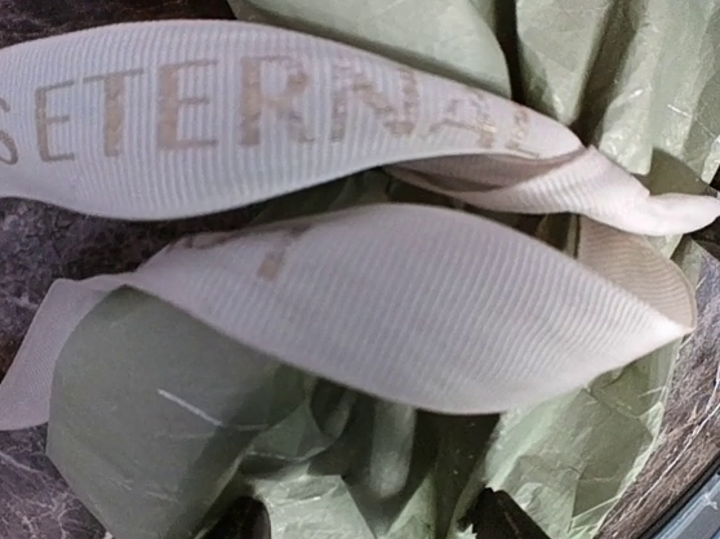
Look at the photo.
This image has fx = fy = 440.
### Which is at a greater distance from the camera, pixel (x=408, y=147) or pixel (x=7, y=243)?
pixel (x=7, y=243)

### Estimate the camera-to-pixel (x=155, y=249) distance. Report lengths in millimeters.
86mm

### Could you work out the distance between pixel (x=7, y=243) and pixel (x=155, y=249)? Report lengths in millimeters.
34mm

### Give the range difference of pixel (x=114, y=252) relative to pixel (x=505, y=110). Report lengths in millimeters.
35mm

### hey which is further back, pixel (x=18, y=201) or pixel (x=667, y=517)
pixel (x=667, y=517)

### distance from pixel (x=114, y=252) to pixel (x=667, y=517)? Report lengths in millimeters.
488mm

